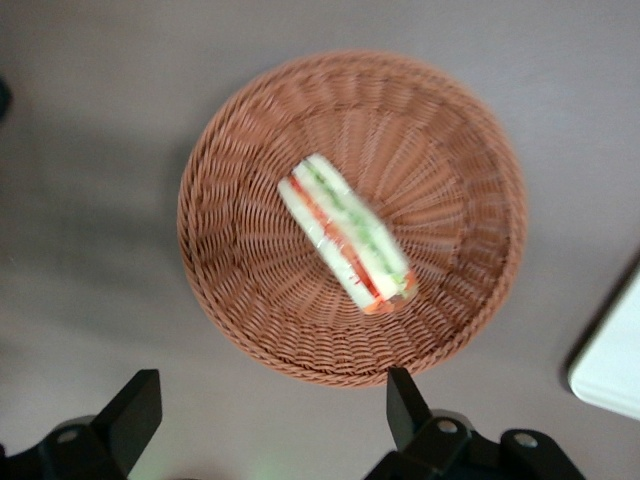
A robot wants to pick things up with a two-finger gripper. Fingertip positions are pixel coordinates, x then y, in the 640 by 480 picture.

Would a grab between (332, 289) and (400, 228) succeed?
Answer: Yes

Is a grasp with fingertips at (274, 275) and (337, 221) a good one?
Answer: No

